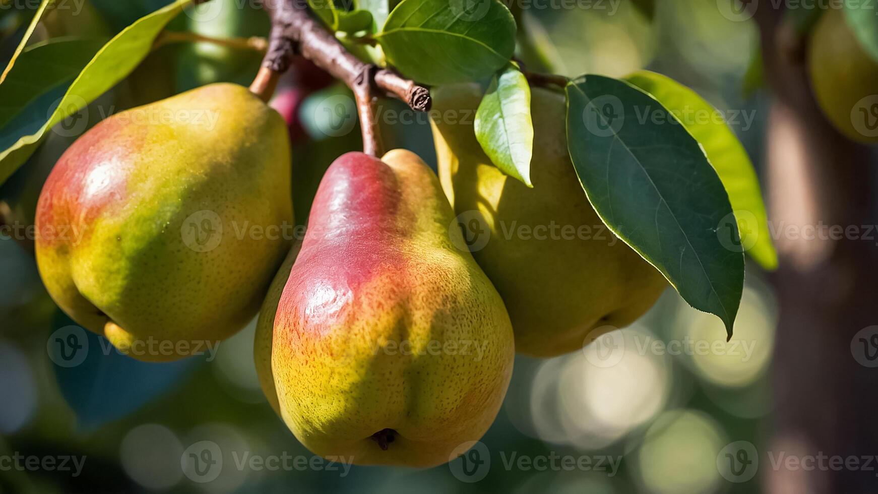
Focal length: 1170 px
What's the spatial distance between the pear at 384,323 and the pear stem at 368,111?
A. 5.6 cm B. 8.8 cm C. 22.0 cm D. 13.9 cm
B
Estimate the camera's range to the pear stem at 368,111.
A. 84.9 cm B. 39.0 cm C. 184.9 cm
B
What is the length of the green leaf at 656,191 at its widest or tallest, whichever is longer?
A. 4.2 cm B. 9.0 cm
B
Say the depth of the green leaf at 656,191.
A. 37.7 cm B. 25.6 cm
A
will need to grip the green leaf at 656,191, how wide is it
A. 6.8 cm B. 3.8 cm
B
